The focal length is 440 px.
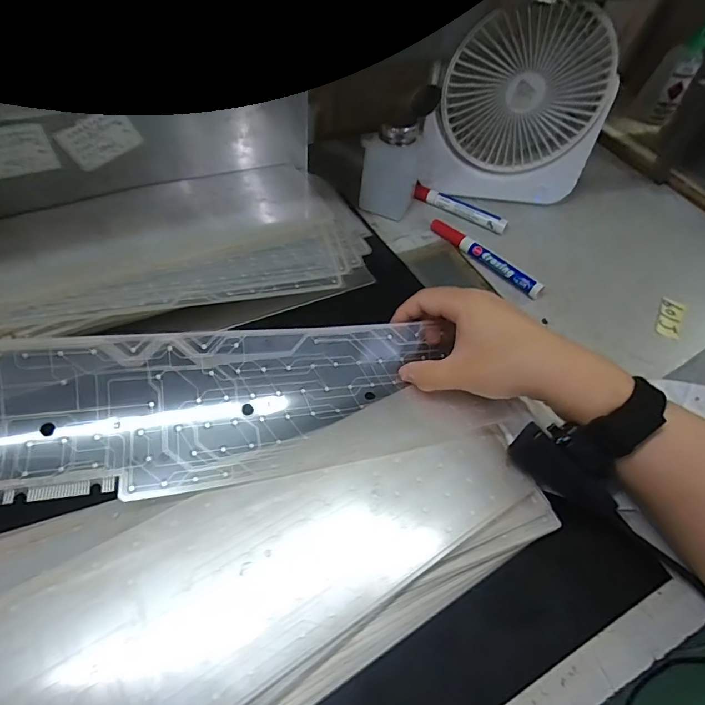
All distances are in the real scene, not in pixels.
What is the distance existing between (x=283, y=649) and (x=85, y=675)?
0.101 metres

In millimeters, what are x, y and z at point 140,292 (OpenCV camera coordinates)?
(-171, -48, 356)

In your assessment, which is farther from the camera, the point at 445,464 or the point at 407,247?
the point at 407,247

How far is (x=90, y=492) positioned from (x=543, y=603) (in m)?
0.289

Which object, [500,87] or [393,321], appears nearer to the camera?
[393,321]

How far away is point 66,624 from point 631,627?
1.085 feet

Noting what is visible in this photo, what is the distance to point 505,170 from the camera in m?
0.519

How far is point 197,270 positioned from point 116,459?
167 millimetres

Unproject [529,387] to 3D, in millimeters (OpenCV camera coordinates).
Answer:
(117, 23, 292)

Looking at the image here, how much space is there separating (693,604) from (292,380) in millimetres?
305

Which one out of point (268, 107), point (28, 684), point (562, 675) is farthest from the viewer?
point (268, 107)

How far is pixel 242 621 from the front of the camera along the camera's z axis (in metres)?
0.243

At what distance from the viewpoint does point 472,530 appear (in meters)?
0.285

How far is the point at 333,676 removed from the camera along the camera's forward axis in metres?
0.243

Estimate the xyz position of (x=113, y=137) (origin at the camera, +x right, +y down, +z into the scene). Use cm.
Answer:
(-21.4, -19.2, 39.6)

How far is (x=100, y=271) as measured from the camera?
0.377 m

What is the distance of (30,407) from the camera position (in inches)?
11.14

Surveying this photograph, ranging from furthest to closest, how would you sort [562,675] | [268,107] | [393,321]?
[268,107] > [393,321] > [562,675]

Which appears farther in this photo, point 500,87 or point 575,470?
point 500,87

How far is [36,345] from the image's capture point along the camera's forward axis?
282 millimetres

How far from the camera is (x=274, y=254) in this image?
39.6cm

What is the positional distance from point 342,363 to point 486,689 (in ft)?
0.738

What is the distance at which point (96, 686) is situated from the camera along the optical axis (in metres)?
0.224
